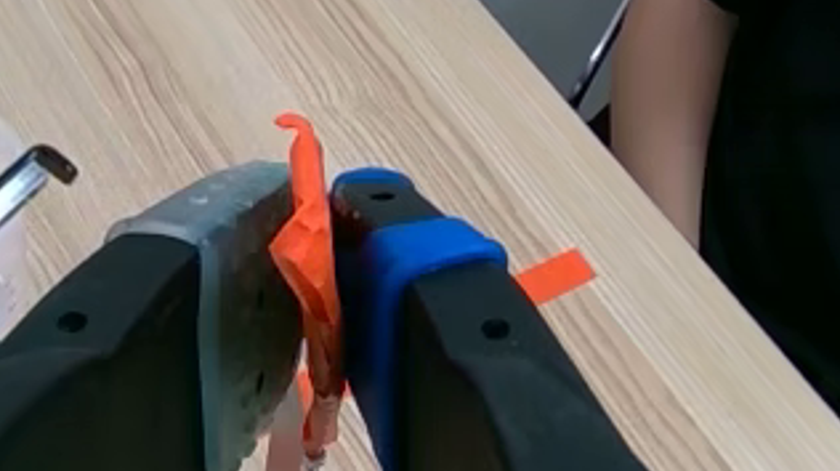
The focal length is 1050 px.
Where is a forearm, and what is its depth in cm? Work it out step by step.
Pixel: (673, 49)
Endpoints: (613, 86), (715, 103)
Span in pixels = sqrt((715 - 613)^2 + (103 - 86)^2) = 103 px
True span ≈ 7.4 cm
Distance = focal length * true span / span in pixels = 1050 * 7.4 / 103 = 75.4 cm
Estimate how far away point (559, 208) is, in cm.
56.5
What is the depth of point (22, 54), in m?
0.545
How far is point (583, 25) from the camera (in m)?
1.093
